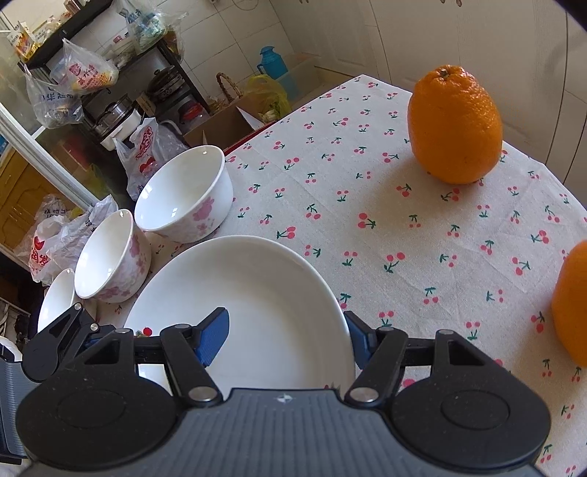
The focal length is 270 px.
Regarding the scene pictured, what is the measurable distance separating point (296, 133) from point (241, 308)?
0.743 feet

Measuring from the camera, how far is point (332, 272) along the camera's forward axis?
0.199 meters

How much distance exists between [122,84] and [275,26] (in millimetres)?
999

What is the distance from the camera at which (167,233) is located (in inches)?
9.06

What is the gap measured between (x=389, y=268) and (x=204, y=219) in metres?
0.159

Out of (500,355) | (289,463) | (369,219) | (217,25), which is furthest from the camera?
(217,25)

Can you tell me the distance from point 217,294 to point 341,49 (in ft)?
4.718

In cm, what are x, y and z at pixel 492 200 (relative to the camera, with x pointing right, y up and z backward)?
(16.7, 4.1, -17.0)

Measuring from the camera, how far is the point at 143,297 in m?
0.180

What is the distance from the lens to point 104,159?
45.59 inches

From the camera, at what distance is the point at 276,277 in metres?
0.158

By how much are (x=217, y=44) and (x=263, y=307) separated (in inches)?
68.07

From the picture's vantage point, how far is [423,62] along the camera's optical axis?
73.3 centimetres

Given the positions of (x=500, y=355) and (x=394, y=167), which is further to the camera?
(x=394, y=167)

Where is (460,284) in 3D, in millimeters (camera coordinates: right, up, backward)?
(118, -22, -155)

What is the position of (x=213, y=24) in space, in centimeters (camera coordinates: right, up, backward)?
(-41.6, 133.7, -114.6)

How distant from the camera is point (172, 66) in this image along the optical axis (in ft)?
3.642

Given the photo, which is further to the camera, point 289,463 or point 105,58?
point 105,58

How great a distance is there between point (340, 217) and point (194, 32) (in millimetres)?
1655

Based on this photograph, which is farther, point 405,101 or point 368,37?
point 368,37

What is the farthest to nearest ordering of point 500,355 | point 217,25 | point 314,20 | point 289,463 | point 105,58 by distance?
point 217,25 > point 314,20 > point 105,58 > point 500,355 > point 289,463

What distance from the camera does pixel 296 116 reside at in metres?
0.322

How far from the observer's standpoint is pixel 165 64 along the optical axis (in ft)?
3.931
